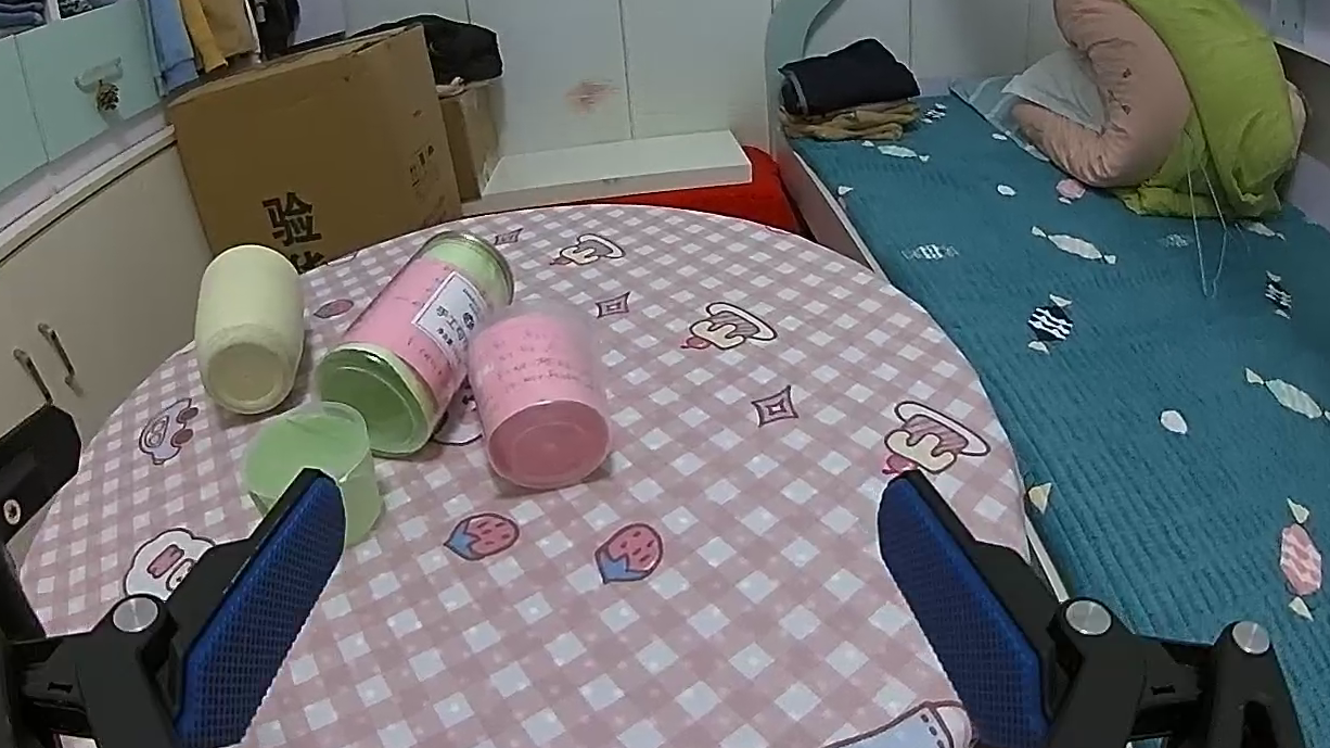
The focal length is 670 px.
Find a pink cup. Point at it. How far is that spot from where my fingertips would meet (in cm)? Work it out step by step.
Where the fingertips would meet: pixel (611, 475), depth ≈ 12.9 cm
Pink cup: pixel (539, 398), depth ≈ 27.9 cm
Forward = object depth − fingertip depth = 27.9 − 12.9 = 15.0 cm
Right of the fingertips ≈ -2.9 cm
Down from the fingertips ≈ 0.9 cm
Total distance = √(forward² + right² + down²) = √(15.0² + (-2.9)² + 0.9²) = 15.3 cm
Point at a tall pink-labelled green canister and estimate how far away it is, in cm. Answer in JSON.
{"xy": [414, 350], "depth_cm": 31.9}
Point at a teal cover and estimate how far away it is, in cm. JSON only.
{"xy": [1150, 344], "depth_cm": 70.2}
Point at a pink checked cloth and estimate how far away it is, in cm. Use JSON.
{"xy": [716, 561], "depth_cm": 25.3}
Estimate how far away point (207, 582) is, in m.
0.072
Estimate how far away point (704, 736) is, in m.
0.186
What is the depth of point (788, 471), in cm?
29.1
